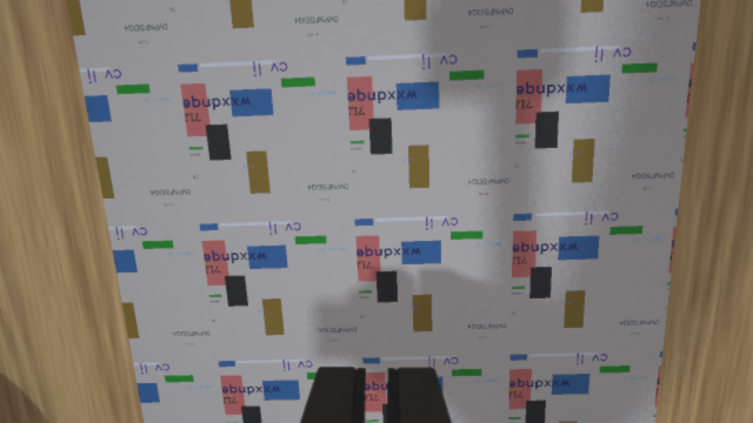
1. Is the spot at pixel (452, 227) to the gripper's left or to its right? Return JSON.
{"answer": "right"}
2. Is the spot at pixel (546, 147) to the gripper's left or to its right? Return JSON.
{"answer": "right"}
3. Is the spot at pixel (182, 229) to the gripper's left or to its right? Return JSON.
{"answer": "left"}
